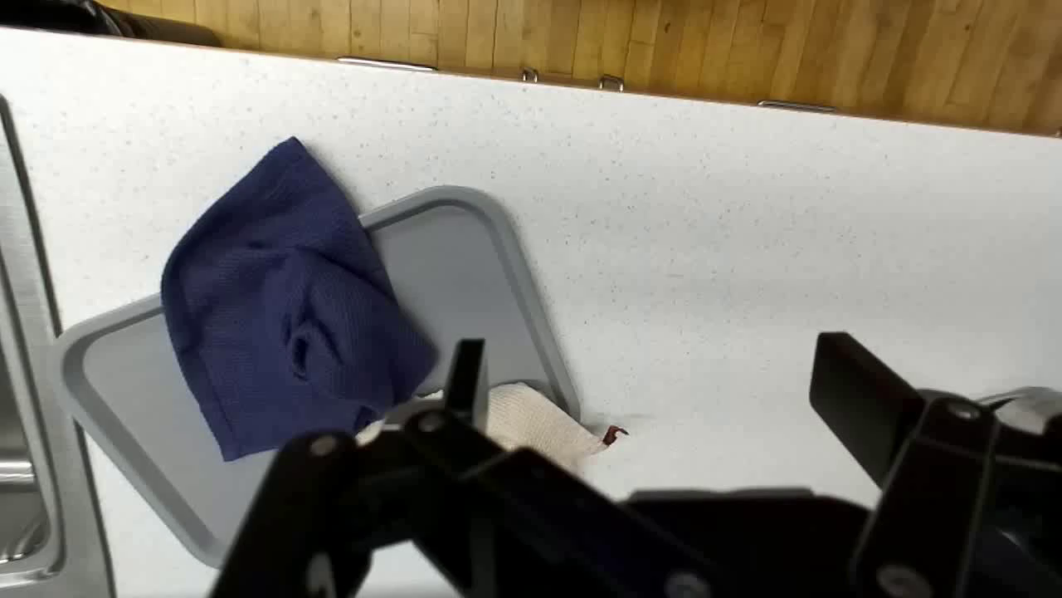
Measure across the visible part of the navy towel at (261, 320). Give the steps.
Actual size ~ 19.5 cm
Edges: (181, 367), (376, 254)
Size in the image = sqrt((376 - 181)**2 + (367 - 254)**2) = 225 px
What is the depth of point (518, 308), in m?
0.567
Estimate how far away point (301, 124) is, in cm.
47.9
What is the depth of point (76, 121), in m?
0.455
